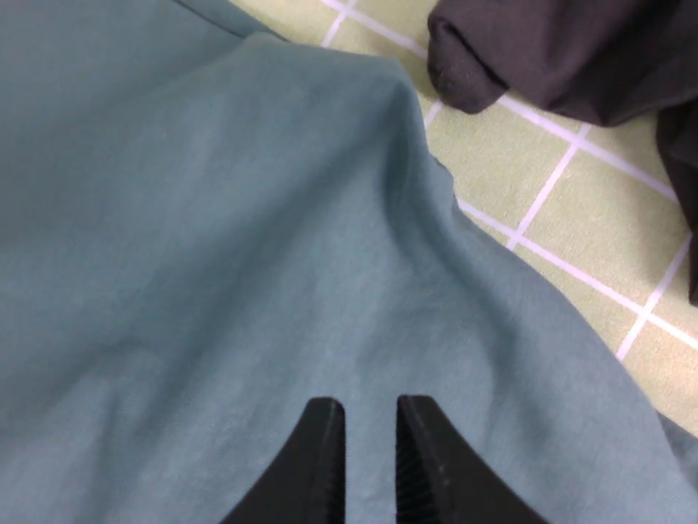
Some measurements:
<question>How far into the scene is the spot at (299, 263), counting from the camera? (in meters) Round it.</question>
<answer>0.20 meters</answer>
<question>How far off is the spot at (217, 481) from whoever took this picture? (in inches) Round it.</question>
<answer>8 inches</answer>
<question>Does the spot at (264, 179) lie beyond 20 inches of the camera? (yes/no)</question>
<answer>no</answer>
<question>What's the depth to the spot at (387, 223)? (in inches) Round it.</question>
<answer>8 inches</answer>
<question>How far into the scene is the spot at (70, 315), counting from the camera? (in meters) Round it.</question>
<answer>0.22 meters</answer>
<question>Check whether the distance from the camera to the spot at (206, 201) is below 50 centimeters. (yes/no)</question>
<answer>yes</answer>
